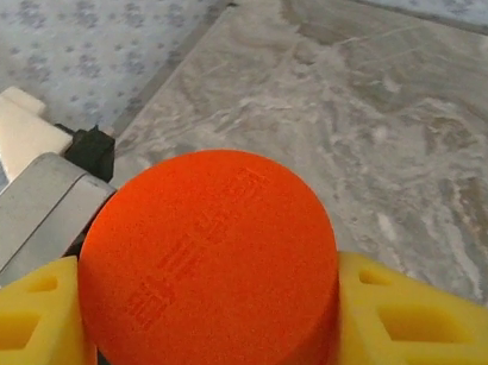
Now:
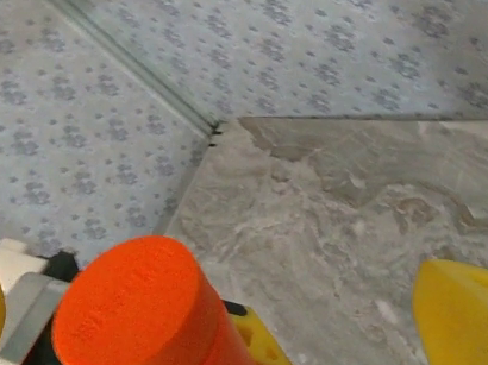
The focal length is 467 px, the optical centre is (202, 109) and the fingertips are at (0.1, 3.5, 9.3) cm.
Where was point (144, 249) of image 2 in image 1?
[223, 168]
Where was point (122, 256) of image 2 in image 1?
[191, 173]
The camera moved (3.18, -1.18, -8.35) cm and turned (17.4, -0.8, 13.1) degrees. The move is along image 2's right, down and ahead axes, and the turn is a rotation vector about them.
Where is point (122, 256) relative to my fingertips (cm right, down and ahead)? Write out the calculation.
In image 1: (191, 173)
Lens distortion: small
With the camera's turn undone = (191, 173) rotated by (-17.4, 0.8, -13.1) degrees = (230, 328)
Parallax in x = 230 - 122 = 108 px
Pixels from centre = 230 - 202 = 28 px
Depth = (focal length · move right - pixels from centre · move ahead) / parallax = (467 · 3.18 - 28 · (-8.35)) / 108 = (1485.06 - (-233.8)) / 108 = 1718.86 / 108 = 15.9 cm
Right of the camera = (x - centre x) · depth / focal length = (122 - 202) · 15.9 / 467 = -2.7 cm
Down from the camera = (y - centre y) · depth / focal length = (256 - 109) · 15.9 / 467 = 5.0 cm
From the fingertips = (right, down, depth) - fingertips = (-2.7, 5.0, 15.9) - (0.1, 3.5, 9.3) = (-2.8, 1.5, 6.6) cm
Between the fingers? no
